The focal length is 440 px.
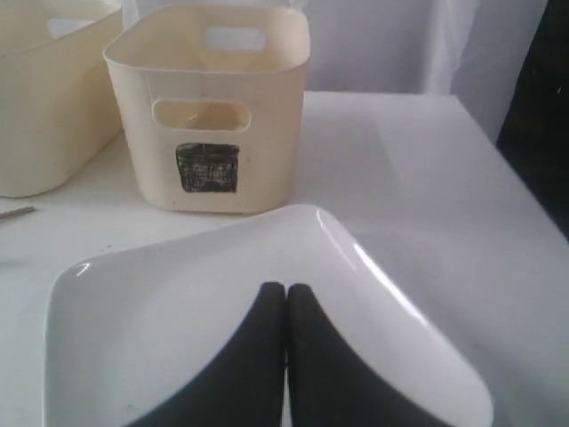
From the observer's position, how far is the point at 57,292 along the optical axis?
0.321 meters

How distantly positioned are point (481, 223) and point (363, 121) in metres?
0.247

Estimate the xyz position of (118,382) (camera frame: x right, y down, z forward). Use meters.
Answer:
(-0.103, 0.117, 0.276)

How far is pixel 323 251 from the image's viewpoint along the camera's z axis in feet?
1.265

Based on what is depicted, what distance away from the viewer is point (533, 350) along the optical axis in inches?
12.71

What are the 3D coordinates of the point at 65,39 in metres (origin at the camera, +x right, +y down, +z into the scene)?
(-0.188, -0.134, 0.381)

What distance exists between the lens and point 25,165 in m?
0.406

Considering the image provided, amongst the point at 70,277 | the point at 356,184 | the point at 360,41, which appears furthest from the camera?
the point at 360,41

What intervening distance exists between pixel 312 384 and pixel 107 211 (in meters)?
0.389

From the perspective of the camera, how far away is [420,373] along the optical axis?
29.2cm

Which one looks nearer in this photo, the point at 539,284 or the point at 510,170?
the point at 539,284

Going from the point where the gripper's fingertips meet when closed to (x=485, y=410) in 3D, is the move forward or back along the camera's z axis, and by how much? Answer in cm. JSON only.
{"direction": "forward", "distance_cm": 14.7}

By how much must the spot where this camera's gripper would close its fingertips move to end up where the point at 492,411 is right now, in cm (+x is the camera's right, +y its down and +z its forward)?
(12.5, 9.7, 14.3)

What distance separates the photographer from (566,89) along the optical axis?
0.850 m

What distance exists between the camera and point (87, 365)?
0.284m

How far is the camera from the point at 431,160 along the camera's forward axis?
0.552 meters

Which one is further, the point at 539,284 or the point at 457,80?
the point at 457,80

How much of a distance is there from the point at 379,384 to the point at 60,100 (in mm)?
412

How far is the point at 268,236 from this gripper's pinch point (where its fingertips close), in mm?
274

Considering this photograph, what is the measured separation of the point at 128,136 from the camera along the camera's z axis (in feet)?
1.233

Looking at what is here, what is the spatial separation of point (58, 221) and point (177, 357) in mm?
194

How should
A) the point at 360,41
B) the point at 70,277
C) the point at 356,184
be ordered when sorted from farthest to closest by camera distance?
the point at 360,41 > the point at 356,184 > the point at 70,277

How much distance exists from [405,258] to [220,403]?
1.164ft

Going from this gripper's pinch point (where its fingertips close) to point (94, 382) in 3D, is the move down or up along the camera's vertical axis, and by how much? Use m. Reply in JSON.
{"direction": "down", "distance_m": 0.085}

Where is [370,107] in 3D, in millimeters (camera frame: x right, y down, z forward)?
(134, -136, 680)

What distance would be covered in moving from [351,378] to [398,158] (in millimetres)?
500

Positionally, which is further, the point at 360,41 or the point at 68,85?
the point at 360,41
